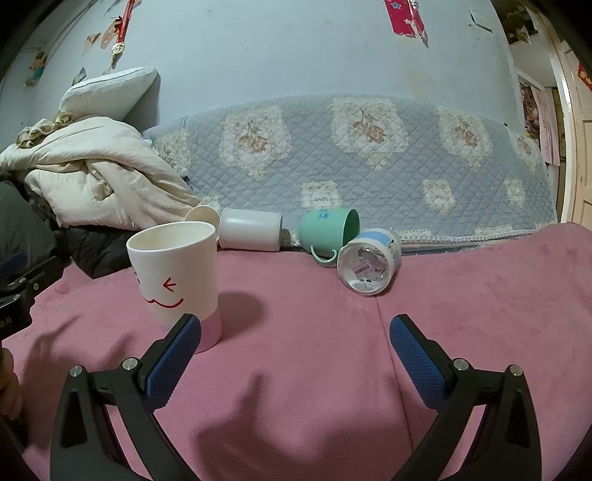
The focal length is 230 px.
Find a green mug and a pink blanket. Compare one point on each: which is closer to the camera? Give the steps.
Green mug: pixel (323, 231), depth: about 36.4 cm
Pink blanket: pixel (303, 389), depth: about 15.5 cm
Depths: 15.5 < 36.4
Closer to the camera: pink blanket
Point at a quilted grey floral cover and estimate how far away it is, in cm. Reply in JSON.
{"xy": [424, 171], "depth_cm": 46.2}
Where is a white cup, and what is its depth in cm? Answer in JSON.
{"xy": [173, 258], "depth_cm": 13.9}
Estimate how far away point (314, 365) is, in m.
0.181
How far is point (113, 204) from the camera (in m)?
0.320
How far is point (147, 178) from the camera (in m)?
0.373
